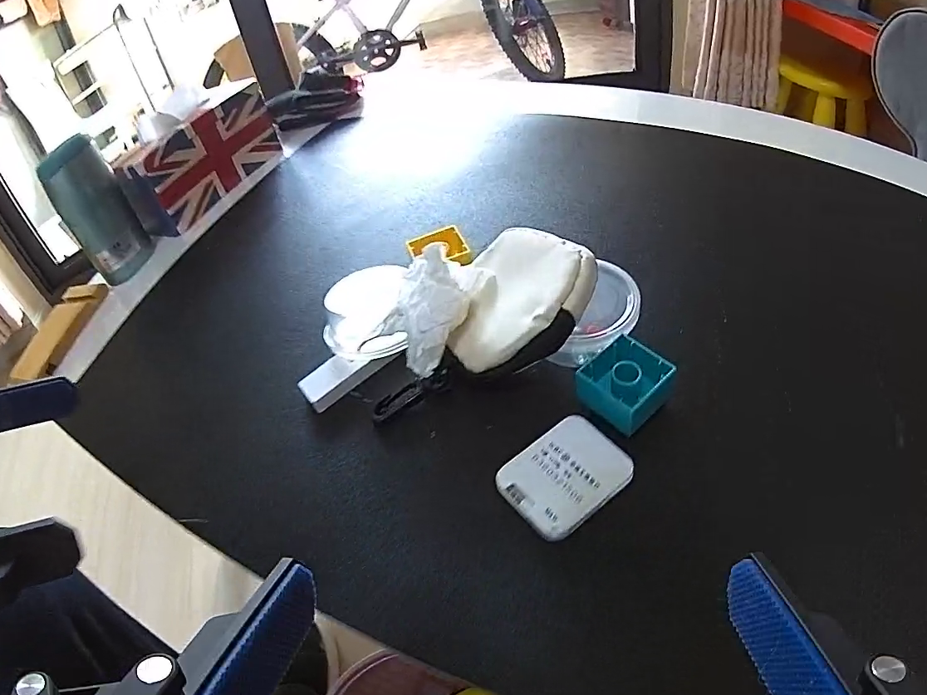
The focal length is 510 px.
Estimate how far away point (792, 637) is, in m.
0.079
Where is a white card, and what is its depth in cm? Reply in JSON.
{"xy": [571, 469], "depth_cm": 20.5}
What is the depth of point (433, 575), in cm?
19.6
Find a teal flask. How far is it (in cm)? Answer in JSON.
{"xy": [105, 214], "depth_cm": 32.8}
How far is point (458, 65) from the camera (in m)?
1.586
